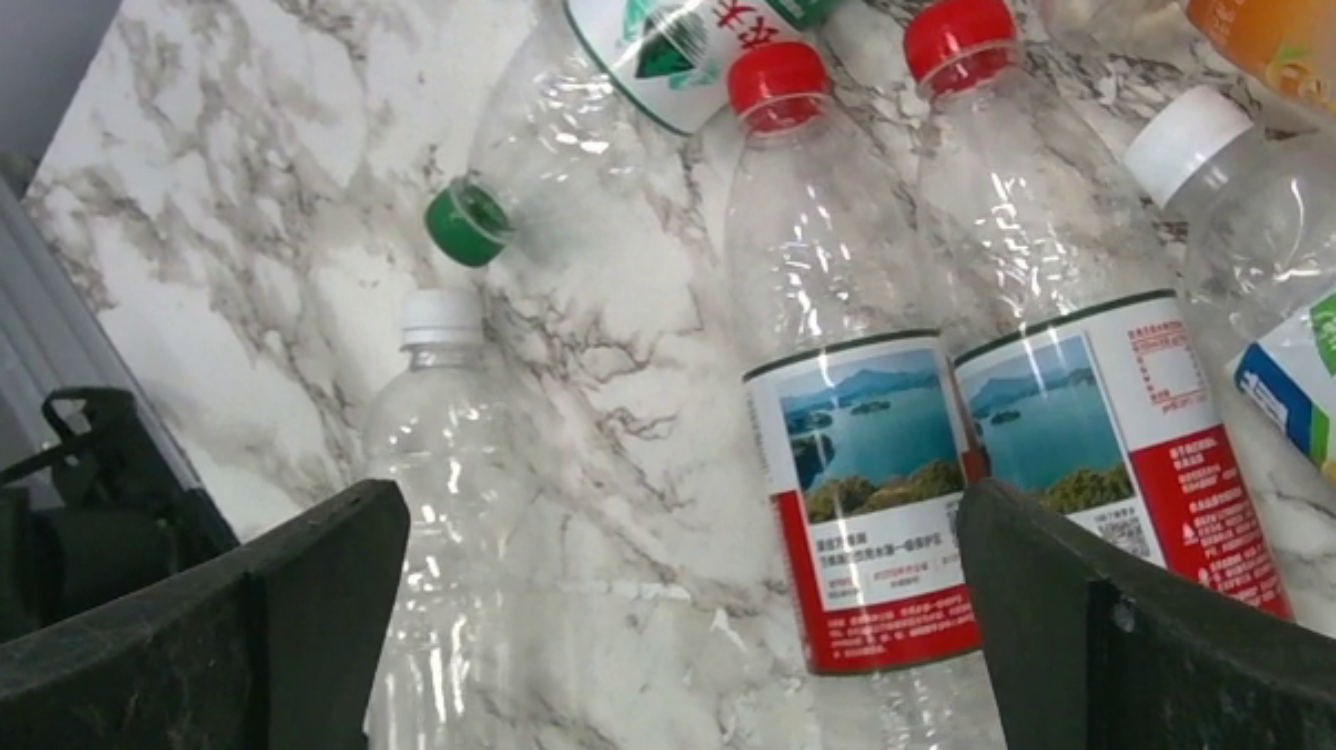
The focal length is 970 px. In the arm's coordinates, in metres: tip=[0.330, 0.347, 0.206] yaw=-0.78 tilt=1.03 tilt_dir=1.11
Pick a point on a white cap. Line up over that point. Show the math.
White cap: at (1199, 125)
Going straight down, the gripper lands at: (911, 475)
Offset right in the picture ≈ 0.075 m
Offset up in the picture ≈ 0.089 m
Picture right, in the arm's axes = (cos(yaw), sin(yaw)) = (cos(-0.78), sin(-0.78)) = (0.711, -0.703)
Picture up, in the arm's axes = (-sin(yaw), cos(yaw)) = (0.703, 0.711)
Move = offset right · picture right + offset up · picture up = 0.075 · (0.711, -0.703) + 0.089 · (0.703, 0.711) = (0.116, 0.011) m
Goal = tip + move = (0.330, 0.347) + (0.116, 0.011) = (0.446, 0.358) m
Length of the move = √(0.116² + 0.011²) = 0.117 m
Already lined up (within 0.02 m)? 0.117 ≥ 0.02, so no
